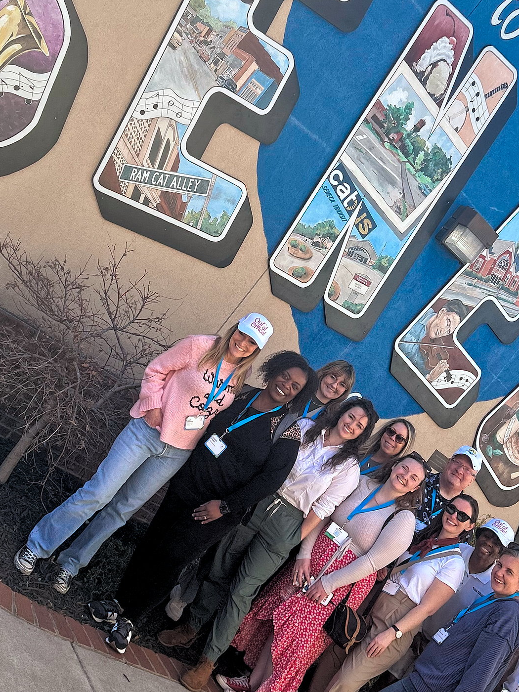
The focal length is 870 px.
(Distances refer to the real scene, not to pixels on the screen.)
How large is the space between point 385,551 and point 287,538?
20.2 inches

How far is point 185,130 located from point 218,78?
45 centimetres

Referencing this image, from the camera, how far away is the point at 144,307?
248 inches

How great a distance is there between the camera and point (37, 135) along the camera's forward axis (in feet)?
18.4

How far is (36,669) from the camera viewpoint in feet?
12.8

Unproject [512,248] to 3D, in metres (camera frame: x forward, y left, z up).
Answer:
(8.01, -2.36, 0.91)

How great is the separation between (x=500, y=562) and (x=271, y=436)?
133cm

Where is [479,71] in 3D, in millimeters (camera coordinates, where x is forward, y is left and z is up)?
(7139, -1873, 2334)

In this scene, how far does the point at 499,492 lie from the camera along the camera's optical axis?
350 inches

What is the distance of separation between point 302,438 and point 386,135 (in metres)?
3.17

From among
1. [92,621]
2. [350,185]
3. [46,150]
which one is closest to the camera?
[92,621]

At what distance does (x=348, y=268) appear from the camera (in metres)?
7.12

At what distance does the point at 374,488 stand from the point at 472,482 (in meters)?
4.22

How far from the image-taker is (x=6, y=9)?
5219 millimetres

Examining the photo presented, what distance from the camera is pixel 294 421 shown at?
15.1ft

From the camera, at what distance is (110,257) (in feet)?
19.8

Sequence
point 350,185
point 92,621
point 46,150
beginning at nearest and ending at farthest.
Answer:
point 92,621 < point 46,150 < point 350,185

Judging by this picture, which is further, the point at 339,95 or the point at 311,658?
the point at 339,95

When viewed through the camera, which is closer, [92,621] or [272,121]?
[92,621]

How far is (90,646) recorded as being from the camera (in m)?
4.40

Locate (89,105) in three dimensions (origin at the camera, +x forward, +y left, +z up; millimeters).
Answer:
(5668, 1138, 1610)

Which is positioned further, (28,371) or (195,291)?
(195,291)

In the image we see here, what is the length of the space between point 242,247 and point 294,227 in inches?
18.2
